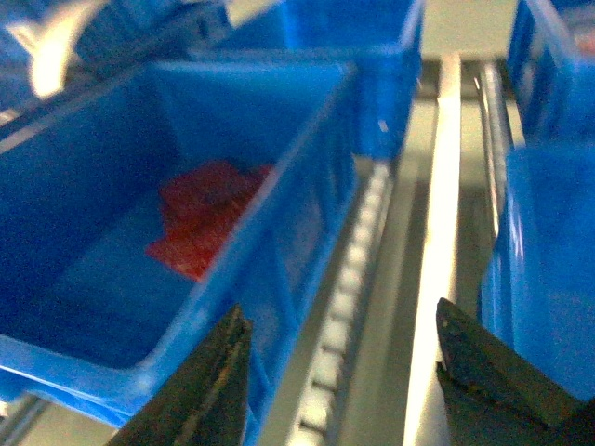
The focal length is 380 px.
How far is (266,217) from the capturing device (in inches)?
10.28

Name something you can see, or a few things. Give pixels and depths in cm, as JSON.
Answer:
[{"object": "red bag", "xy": [209, 218], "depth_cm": 47.2}, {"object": "roller rail", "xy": [349, 279], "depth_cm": 41.7}]

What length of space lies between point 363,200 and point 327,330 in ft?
0.71

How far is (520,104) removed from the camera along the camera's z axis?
63.8cm

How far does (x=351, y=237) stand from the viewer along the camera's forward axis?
465mm

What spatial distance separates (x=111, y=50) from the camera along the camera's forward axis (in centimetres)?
61.0

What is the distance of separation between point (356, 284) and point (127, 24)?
0.59m

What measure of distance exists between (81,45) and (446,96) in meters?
0.61

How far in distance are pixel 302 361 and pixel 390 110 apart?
1.151 ft

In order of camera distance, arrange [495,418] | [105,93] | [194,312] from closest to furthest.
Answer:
[495,418] < [194,312] < [105,93]

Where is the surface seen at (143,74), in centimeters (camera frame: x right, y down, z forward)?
(-23.6, -22.8, 54.1)

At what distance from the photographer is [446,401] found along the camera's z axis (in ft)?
0.29

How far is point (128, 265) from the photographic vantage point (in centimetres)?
45.6

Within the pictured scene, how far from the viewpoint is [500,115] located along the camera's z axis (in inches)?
25.06

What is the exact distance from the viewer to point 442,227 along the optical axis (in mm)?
464

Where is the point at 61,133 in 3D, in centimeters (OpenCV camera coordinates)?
(-29.0, -11.6, 44.1)

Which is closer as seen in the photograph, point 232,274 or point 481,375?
point 481,375

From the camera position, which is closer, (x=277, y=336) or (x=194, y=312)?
(x=194, y=312)
